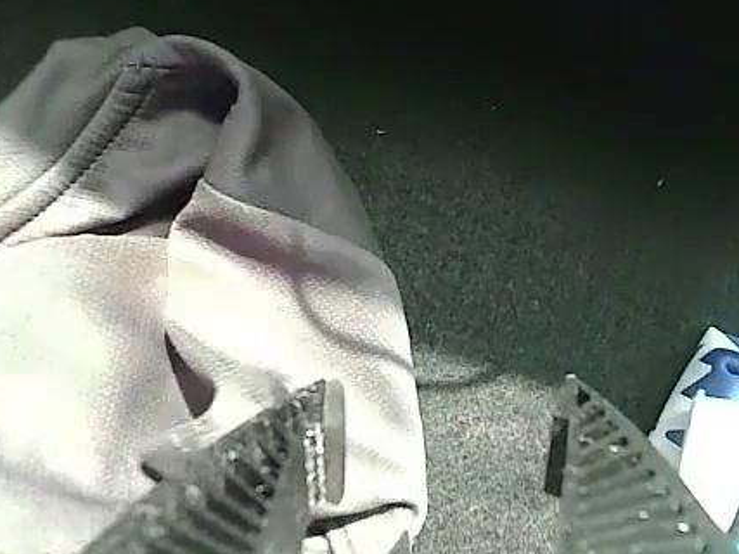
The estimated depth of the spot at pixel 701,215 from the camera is 25.6 centimeters.
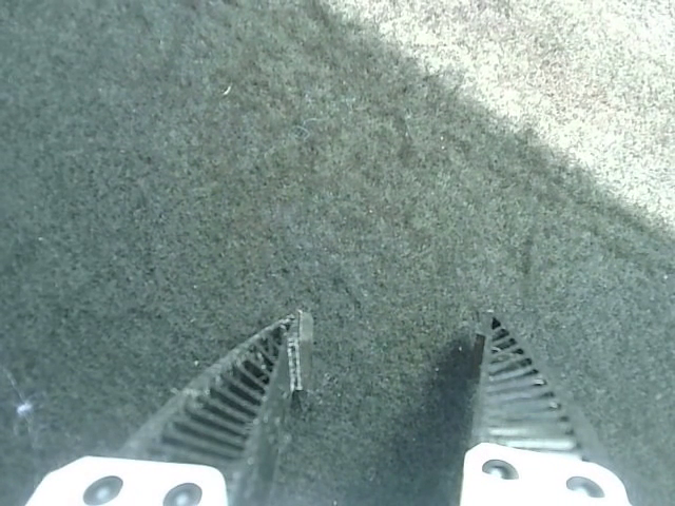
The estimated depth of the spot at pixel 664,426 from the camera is 13.5 centimeters.
